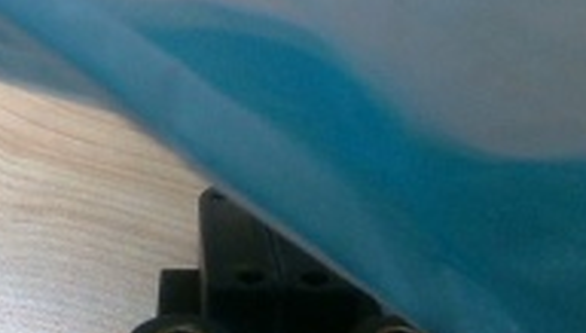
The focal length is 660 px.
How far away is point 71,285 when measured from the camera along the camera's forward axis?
12.8 cm

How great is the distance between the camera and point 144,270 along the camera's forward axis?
0.134m

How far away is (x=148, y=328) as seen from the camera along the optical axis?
0.244ft

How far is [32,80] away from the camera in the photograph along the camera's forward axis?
0.157 meters

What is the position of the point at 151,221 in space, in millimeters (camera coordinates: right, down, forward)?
(-31, 12, 143)

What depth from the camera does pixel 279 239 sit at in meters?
0.095

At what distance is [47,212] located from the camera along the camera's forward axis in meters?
0.137

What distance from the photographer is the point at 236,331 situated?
0.080m

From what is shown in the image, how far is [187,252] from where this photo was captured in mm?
140

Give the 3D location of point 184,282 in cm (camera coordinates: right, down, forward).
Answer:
(-1.6, 1.7, 9.3)

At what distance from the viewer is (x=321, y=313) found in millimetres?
82

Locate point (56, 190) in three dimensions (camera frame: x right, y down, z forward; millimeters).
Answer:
(-53, 5, 142)
